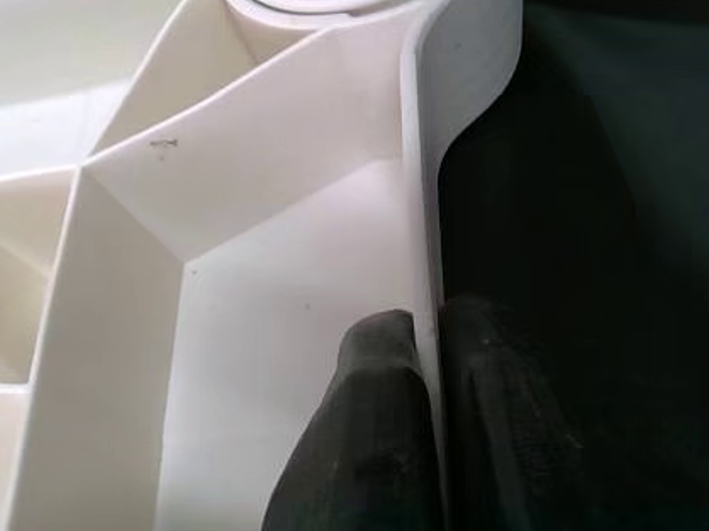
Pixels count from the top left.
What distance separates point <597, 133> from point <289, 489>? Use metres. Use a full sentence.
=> Point <289, 489> lies at a distance from point <597, 133> of about 0.11m.
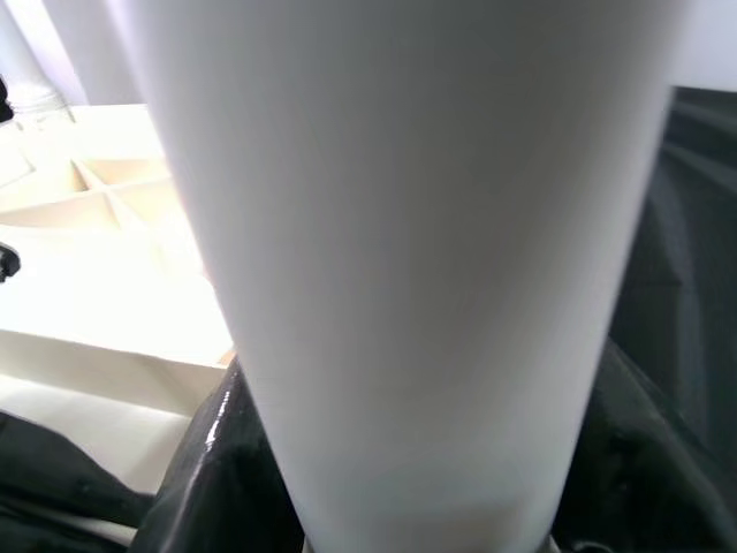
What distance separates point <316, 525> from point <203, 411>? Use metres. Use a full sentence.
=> Point <203, 411> lies at a distance from point <316, 525> of about 0.02m.
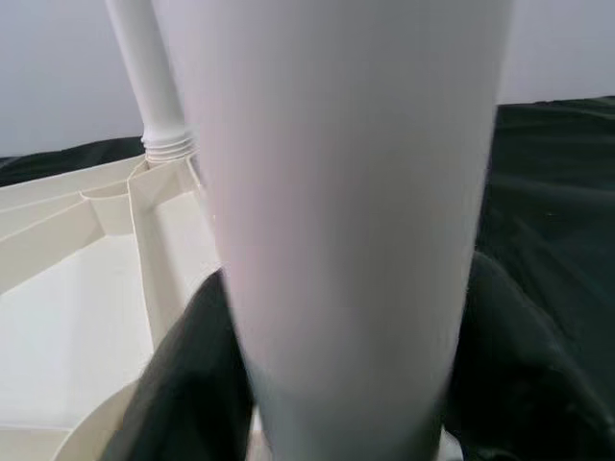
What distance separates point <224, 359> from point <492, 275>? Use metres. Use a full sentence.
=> Point <492, 275> lies at a distance from point <224, 359> of about 0.05m.
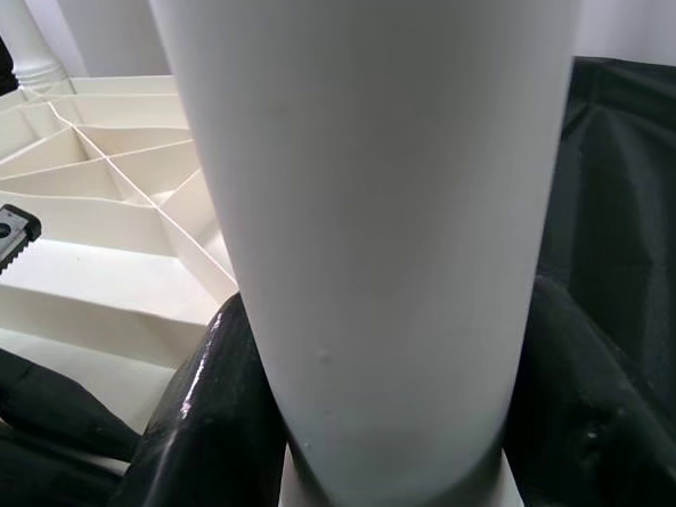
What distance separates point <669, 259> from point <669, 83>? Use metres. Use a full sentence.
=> Point <669, 83> lies at a distance from point <669, 259> of about 0.20m.
